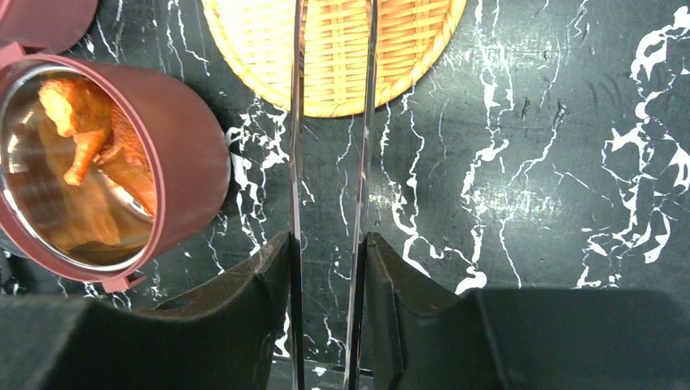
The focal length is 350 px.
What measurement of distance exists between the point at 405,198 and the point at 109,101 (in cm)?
22.9

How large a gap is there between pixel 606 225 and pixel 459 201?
99 millimetres

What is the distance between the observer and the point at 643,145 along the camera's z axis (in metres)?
0.223

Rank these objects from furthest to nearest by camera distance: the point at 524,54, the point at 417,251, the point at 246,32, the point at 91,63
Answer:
the point at 417,251 > the point at 246,32 > the point at 524,54 > the point at 91,63

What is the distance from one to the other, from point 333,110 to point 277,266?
15.1cm

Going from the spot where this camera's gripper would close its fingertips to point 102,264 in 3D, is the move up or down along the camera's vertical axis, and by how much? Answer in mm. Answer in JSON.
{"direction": "down", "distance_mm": 28}

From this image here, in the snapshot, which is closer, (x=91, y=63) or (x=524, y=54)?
(x=91, y=63)

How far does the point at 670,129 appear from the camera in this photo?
218 mm

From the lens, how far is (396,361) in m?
0.068

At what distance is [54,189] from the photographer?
26.7 cm

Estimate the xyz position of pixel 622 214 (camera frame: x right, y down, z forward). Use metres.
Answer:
(0.187, 0.011, 0.236)

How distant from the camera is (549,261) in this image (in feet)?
0.839

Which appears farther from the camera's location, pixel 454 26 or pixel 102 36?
pixel 102 36

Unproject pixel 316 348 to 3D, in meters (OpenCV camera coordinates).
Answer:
(-0.026, 0.138, 0.325)

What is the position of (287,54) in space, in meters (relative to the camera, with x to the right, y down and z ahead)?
(-0.041, -0.101, 0.248)

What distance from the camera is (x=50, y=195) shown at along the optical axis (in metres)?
0.265

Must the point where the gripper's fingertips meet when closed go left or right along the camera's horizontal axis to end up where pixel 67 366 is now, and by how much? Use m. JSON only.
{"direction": "left", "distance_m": 0.018}

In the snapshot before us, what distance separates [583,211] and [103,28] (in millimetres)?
399

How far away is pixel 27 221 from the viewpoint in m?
0.248

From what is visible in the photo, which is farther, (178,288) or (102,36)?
(178,288)

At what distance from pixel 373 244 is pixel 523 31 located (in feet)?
0.617

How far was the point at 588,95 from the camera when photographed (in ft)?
0.732

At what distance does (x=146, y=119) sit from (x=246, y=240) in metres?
0.141

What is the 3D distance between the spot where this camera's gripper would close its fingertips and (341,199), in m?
0.133

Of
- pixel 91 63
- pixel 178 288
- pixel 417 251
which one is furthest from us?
pixel 178 288

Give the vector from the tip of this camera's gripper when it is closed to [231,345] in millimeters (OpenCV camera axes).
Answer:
(-14, 11, -81)

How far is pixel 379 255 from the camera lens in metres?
0.113
